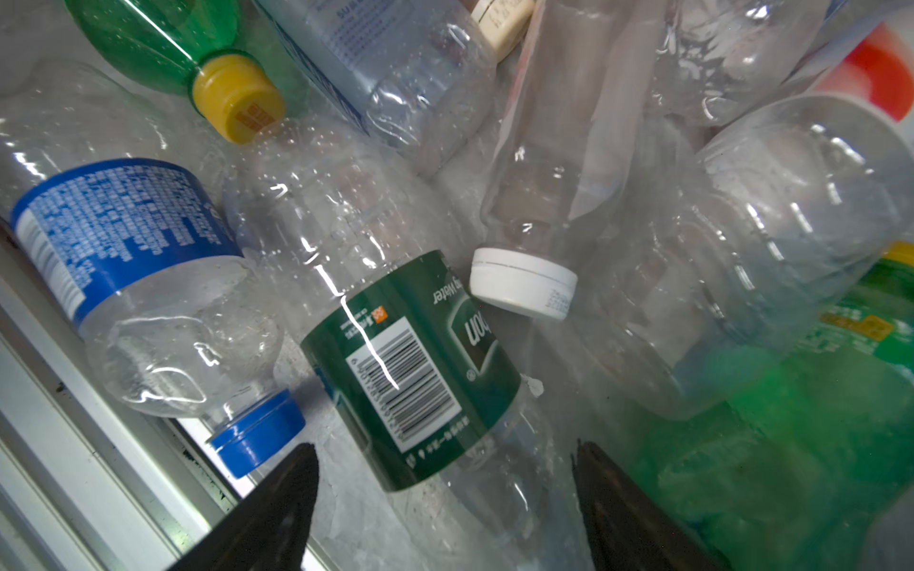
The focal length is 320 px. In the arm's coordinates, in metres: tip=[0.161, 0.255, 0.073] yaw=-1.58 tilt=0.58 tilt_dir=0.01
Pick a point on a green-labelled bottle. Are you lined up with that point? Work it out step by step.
Green-labelled bottle: at (411, 365)
Going straight down, the gripper lands at: (443, 459)
Gap right in the picture: about -0.010 m
Gap up in the picture: about 0.026 m
Picture right, in the arm's axes = (cos(yaw), sin(yaw)) = (cos(-1.58), sin(-1.58)) = (-0.009, -1.000)
Picture up, in the arm's axes = (-sin(yaw), cos(yaw)) = (1.000, -0.009)
Move = gap right * picture right + gap up * picture up = -0.010 * (-0.009, -1.000) + 0.026 * (1.000, -0.009) = (0.026, 0.010) m
New position = tip + move = (0.161, 0.255) + (0.026, 0.010) = (0.187, 0.265) m
Length of the move = sqrt(0.026^2 + 0.010^2) = 0.028 m
Lined up (within 0.02 m)? 0.028 >= 0.02, so no
